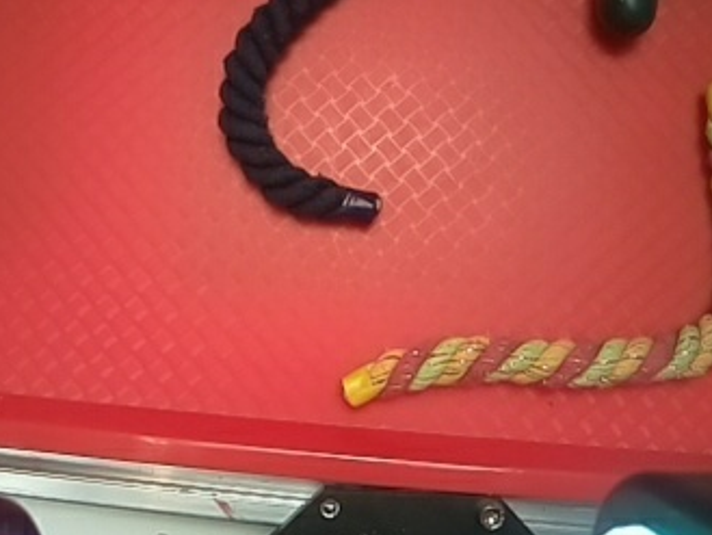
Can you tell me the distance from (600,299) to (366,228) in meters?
0.094

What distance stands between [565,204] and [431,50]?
3.16 inches

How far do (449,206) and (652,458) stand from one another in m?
0.122

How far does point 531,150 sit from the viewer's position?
0.935 feet

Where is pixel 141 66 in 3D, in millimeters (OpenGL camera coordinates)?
(-85, 81, -282)

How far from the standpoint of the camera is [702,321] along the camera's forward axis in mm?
273

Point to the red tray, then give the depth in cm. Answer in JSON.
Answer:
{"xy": [35, 299], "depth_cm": 27.1}

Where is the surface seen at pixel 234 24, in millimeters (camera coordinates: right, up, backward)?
(-48, 97, -285)

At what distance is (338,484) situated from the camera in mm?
262

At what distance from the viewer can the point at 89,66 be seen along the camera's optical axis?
0.921ft

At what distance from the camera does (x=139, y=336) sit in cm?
27.1

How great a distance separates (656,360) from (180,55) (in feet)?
0.710

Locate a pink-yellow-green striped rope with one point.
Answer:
[617, 343]

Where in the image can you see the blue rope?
(295, 3)

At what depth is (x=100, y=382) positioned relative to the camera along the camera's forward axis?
26.9cm

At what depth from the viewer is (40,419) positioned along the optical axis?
257 mm

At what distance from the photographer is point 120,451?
257mm
